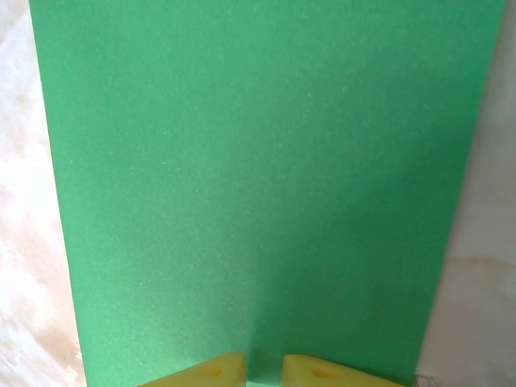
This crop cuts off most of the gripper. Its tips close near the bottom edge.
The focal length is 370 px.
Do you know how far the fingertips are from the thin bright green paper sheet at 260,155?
54mm
